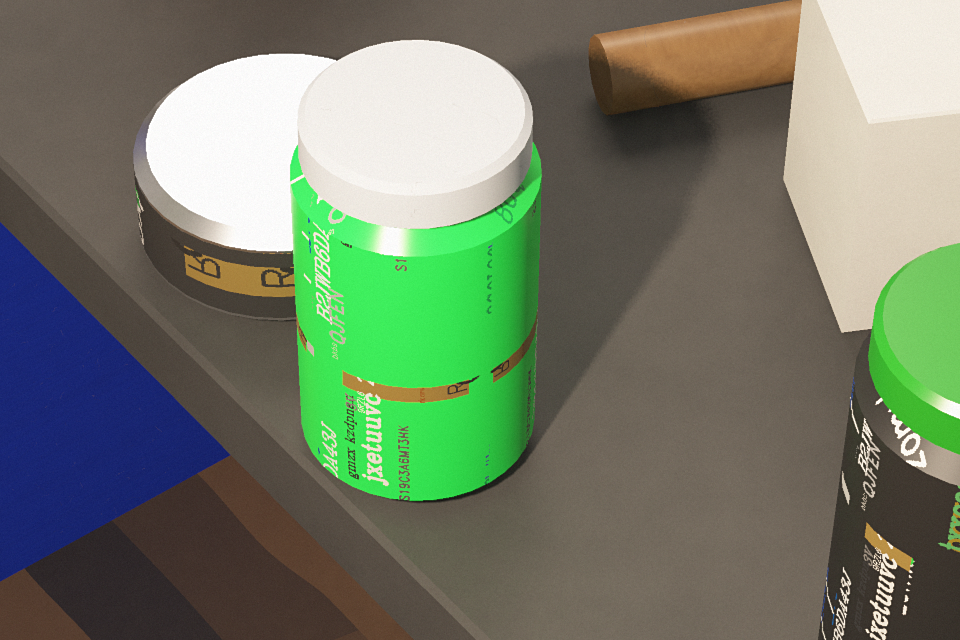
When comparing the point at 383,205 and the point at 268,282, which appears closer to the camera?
the point at 383,205

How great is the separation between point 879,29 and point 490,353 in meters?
0.150

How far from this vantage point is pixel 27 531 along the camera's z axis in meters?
1.686

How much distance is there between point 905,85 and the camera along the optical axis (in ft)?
2.668

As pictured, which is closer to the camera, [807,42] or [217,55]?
[807,42]

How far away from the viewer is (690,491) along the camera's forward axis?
2.676 ft

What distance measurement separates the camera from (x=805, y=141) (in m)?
0.873

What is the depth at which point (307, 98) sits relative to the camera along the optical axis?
2.470ft

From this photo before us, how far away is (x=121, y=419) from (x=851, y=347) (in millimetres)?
883

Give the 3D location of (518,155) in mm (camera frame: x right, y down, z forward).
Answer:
(9, -41, 742)

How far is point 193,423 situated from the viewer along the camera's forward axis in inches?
67.97

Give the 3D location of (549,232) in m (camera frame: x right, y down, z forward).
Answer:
(0.021, -0.026, 0.888)

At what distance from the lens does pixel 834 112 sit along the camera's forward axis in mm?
837

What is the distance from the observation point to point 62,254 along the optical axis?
900mm

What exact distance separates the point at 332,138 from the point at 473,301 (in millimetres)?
55

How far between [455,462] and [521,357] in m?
0.034

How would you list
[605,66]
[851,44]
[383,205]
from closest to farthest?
[383,205], [851,44], [605,66]

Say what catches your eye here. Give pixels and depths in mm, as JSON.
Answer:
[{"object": "jar", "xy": [416, 268], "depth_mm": 744}]
